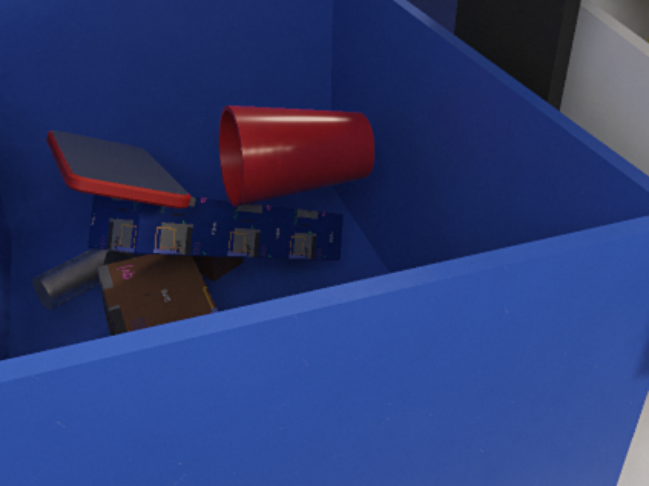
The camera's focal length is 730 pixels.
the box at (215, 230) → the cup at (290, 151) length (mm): 73
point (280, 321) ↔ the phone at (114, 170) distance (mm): 232
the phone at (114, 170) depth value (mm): 424
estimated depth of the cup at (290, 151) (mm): 453
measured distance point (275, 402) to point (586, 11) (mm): 254
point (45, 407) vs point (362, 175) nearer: point (45, 407)
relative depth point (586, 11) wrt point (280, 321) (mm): 132
